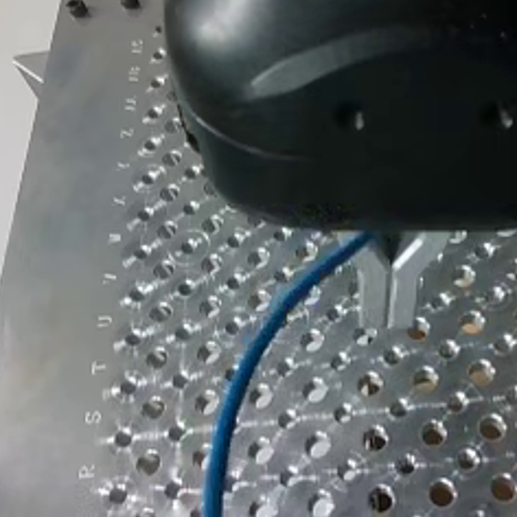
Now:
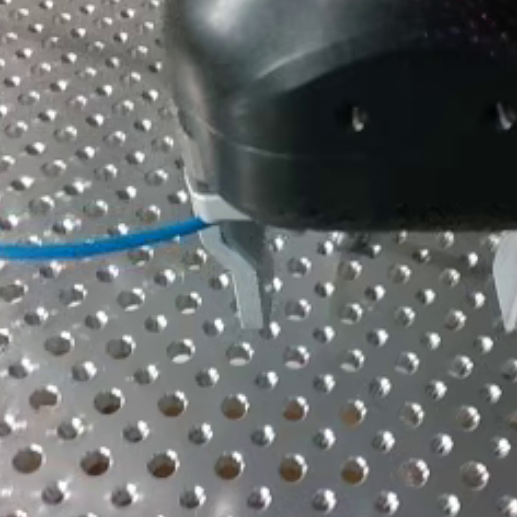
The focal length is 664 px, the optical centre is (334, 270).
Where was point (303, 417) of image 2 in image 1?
out of view
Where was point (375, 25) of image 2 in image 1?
moved
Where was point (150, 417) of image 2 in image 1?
out of view
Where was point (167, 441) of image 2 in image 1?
out of view
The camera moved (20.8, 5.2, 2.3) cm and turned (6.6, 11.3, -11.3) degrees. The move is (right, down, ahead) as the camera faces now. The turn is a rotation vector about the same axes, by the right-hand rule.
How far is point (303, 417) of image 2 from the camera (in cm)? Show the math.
Match in image 1: out of view, so can't triangulate
Estimated depth ≈ 22.6 cm
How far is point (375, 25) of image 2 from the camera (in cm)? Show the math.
Match in image 1: it moved, so can't triangulate
Estimated depth ≈ 7.0 cm
